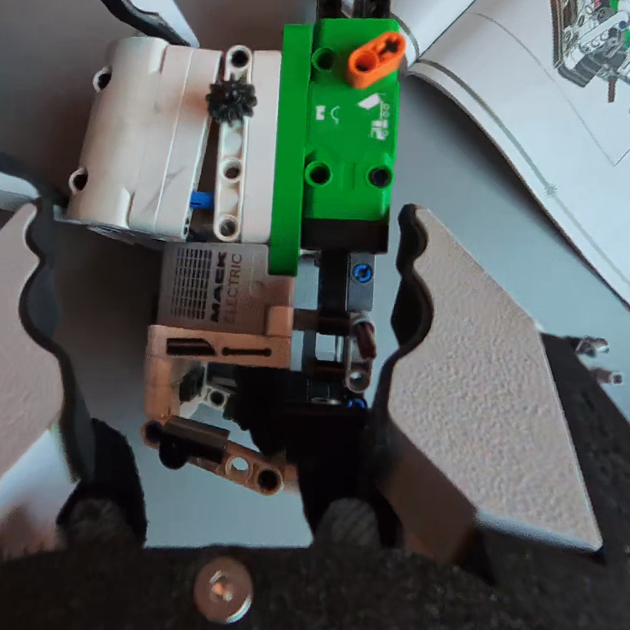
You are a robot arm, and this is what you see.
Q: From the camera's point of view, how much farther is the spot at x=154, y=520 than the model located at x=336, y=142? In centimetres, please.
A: 7.6 cm
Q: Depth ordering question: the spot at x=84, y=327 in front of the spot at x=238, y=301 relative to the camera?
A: No
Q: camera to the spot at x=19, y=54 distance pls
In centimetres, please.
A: 17.3 cm
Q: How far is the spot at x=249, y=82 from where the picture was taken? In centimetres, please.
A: 12.6 cm
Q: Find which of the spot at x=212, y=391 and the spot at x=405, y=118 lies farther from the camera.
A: The spot at x=405, y=118
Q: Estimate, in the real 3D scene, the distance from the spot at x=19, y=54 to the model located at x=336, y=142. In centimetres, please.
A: 14.8 cm
